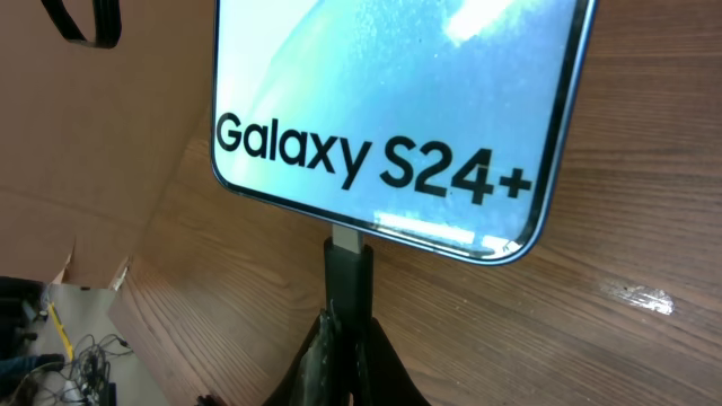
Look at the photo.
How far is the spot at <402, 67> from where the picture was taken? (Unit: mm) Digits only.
65

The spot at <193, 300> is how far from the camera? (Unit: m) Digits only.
0.638

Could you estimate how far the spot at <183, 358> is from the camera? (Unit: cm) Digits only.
60.7

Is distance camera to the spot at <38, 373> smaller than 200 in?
yes

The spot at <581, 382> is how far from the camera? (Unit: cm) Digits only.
31.0

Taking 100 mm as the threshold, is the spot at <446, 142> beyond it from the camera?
no

